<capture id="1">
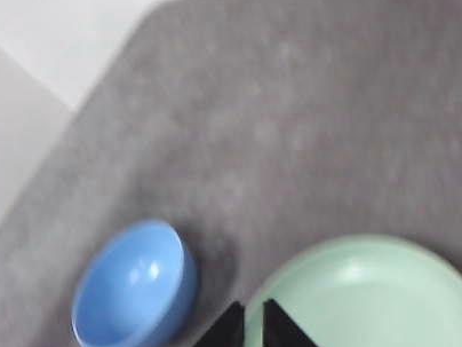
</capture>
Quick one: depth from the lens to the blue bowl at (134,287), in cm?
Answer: 54.5
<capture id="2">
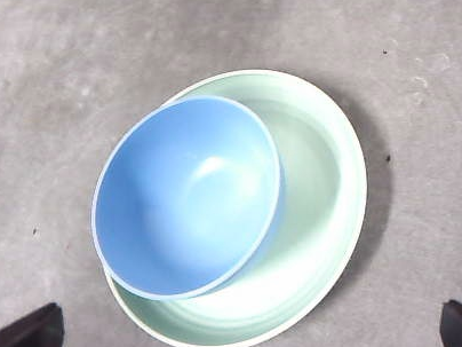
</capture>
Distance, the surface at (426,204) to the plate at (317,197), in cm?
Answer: 7.1
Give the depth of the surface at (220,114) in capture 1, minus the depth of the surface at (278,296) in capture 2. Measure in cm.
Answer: 33.7
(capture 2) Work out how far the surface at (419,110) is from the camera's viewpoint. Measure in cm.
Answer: 34.2
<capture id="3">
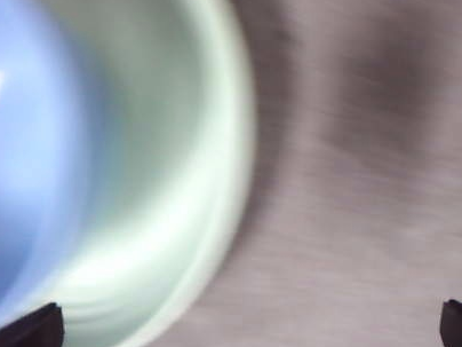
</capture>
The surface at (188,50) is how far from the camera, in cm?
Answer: 21.4
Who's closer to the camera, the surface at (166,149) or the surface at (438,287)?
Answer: surface at (438,287)
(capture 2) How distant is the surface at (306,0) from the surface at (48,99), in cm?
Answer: 26.0
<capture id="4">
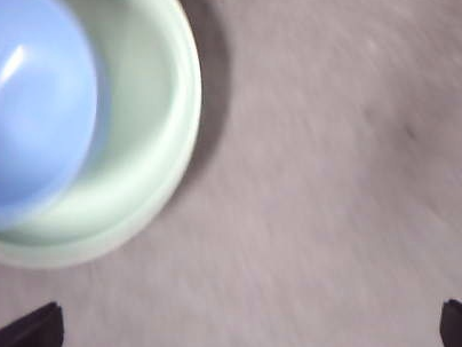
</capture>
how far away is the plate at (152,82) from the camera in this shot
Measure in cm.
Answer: 32.0
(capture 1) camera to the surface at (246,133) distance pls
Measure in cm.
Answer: 61.5
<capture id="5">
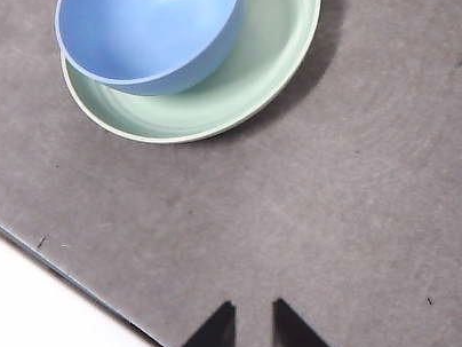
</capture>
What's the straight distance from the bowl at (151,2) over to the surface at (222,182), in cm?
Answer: 15.5
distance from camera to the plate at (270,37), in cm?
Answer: 37.4
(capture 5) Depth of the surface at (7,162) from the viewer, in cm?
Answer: 41.2
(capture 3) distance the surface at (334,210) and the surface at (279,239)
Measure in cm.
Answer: 2.5
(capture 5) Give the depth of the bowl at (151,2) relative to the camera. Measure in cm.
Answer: 40.1
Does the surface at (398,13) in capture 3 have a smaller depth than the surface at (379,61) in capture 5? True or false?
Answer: true
